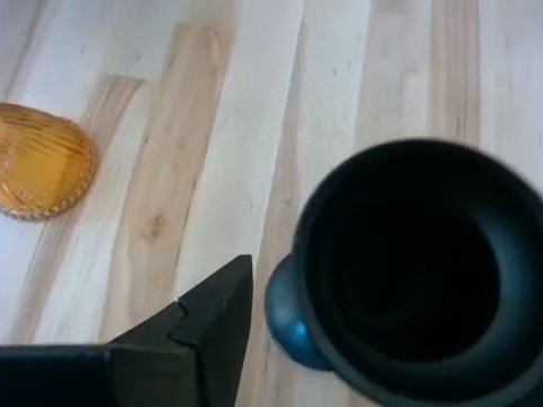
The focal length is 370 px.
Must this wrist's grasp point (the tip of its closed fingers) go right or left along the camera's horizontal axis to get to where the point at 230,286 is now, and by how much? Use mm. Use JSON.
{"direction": "left", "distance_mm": 23}

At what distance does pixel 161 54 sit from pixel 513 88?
0.25 m

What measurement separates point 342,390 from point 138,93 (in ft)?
0.75

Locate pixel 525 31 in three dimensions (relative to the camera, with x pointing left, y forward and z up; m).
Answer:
(-0.185, 0.259, 0.125)

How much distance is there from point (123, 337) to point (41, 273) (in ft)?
0.65

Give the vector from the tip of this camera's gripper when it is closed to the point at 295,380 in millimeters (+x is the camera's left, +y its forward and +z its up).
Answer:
(0, 97, -81)

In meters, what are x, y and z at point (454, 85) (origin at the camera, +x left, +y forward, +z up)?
(-0.127, 0.250, 0.082)

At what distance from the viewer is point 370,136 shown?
0.794 ft

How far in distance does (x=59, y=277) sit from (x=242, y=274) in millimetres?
181

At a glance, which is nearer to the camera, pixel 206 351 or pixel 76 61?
pixel 206 351

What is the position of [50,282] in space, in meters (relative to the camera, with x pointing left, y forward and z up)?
(0.132, 0.222, -0.047)

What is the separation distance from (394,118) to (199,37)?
0.15m

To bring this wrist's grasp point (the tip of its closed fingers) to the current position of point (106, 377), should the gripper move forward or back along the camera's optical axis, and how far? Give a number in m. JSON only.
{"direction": "back", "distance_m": 0.073}

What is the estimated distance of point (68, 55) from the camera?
0.26 meters

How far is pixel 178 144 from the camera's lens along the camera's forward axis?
244 millimetres

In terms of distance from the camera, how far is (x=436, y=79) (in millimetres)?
251

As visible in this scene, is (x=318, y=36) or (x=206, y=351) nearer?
(x=206, y=351)

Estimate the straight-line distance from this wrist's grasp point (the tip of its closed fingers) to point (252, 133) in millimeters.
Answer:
153

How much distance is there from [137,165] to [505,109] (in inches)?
9.83

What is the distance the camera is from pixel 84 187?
234 millimetres

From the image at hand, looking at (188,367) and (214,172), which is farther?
(214,172)

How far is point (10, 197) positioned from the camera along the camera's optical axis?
8.43 inches

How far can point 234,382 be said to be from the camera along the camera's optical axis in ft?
0.27

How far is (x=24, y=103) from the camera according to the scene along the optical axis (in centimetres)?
25.2

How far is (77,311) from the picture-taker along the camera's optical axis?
217 mm
